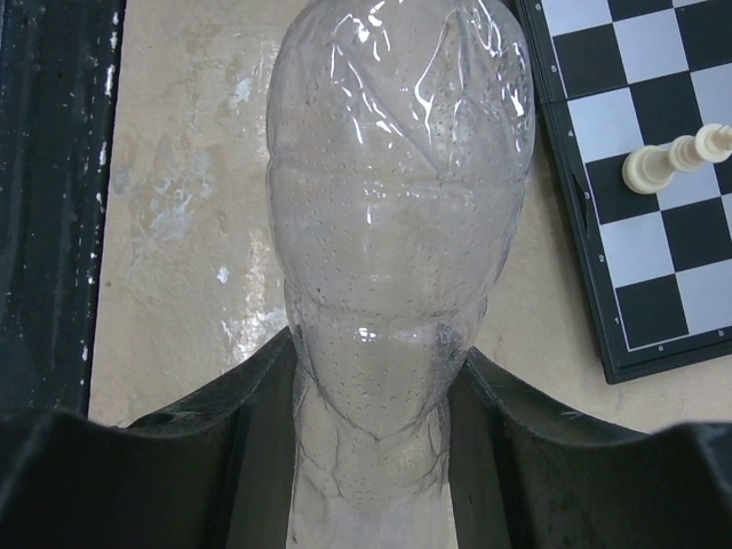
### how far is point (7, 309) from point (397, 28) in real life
0.282 meters

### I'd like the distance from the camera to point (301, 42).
0.079 meters

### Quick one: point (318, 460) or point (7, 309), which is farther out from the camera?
point (7, 309)

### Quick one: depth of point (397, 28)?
0.076 meters

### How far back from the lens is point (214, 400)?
0.084 meters

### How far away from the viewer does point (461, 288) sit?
0.086 meters

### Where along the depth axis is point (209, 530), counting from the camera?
0.068 meters

